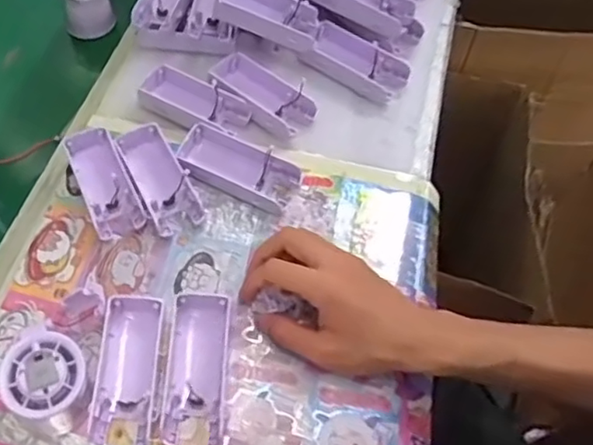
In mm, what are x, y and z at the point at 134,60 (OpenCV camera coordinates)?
(-174, -174, 616)

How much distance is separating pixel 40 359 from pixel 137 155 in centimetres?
21.4

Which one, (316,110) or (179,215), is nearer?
(179,215)

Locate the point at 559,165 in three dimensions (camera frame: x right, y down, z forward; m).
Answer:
(0.390, -0.092, 1.040)

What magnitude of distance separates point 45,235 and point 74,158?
76mm

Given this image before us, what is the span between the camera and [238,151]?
0.549 m

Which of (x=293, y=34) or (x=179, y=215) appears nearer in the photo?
(x=179, y=215)

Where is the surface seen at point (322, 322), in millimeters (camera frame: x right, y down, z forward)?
(14, 71, 452)

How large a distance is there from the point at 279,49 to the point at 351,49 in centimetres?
7.3

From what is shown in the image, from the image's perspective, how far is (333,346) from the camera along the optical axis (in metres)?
0.448

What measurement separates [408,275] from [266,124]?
181 mm

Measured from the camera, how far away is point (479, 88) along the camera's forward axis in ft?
2.977

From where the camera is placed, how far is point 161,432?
16.47 inches

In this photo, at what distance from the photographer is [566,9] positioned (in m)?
1.262

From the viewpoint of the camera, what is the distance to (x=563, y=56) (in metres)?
0.895

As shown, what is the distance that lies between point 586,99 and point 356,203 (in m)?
0.545

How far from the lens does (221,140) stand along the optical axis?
0.550 meters

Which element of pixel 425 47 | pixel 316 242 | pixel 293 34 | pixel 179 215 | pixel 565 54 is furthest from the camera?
pixel 565 54

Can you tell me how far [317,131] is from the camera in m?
0.578

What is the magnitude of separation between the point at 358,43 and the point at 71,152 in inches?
12.07

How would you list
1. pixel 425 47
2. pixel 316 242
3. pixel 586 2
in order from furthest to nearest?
1. pixel 586 2
2. pixel 425 47
3. pixel 316 242

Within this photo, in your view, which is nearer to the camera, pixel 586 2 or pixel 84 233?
pixel 84 233

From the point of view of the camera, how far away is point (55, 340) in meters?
0.402
